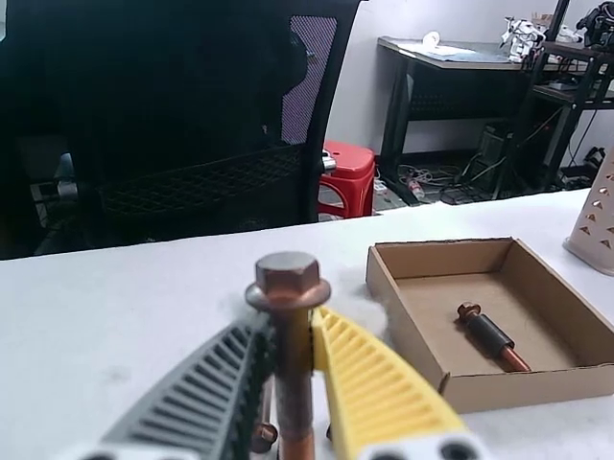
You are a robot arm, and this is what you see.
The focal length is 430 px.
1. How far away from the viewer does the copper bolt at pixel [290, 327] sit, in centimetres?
Approximately 11.8 centimetres.
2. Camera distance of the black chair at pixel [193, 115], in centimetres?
Approximately 73.3 centimetres.
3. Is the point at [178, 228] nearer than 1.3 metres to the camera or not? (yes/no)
Yes.
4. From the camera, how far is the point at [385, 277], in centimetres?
Approximately 37.7 centimetres.
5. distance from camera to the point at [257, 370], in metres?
Approximately 0.105 metres.
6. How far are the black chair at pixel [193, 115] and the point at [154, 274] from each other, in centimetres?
Approximately 39.3 centimetres.
